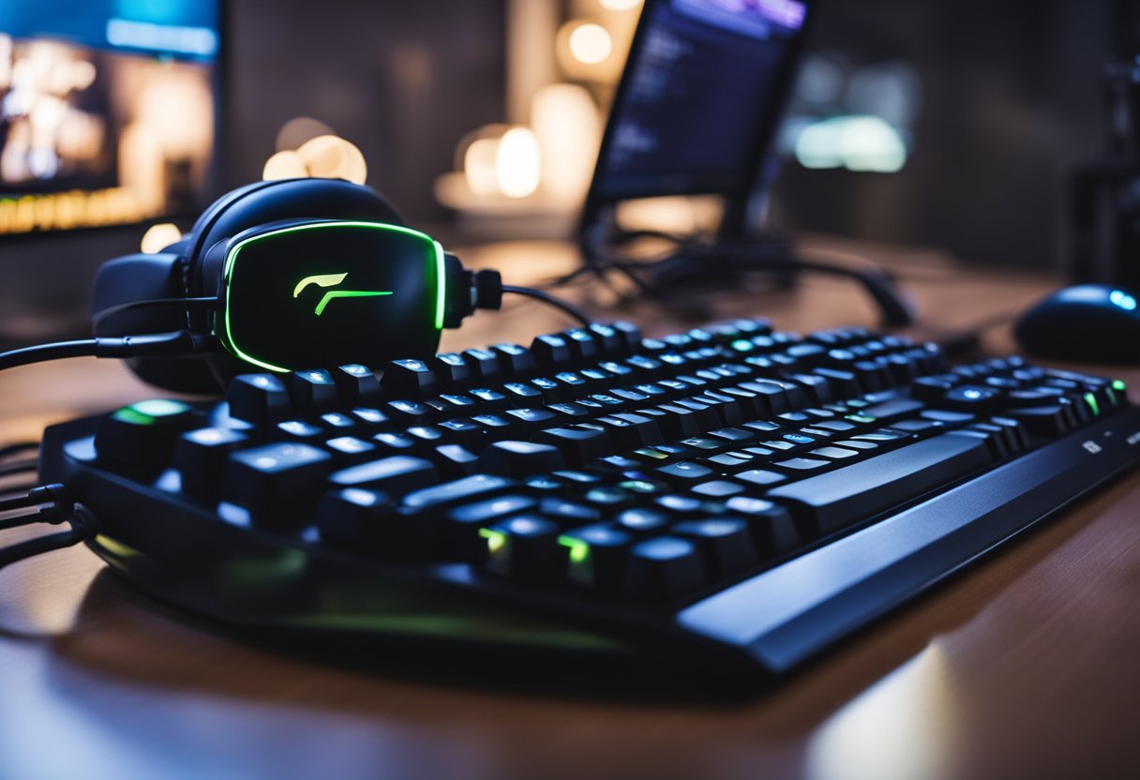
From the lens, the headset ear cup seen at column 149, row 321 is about 66.8cm away.
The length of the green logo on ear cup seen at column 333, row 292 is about 3.9cm.
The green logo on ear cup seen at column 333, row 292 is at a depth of 62.4cm.
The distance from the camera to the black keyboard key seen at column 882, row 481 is 55.3cm.
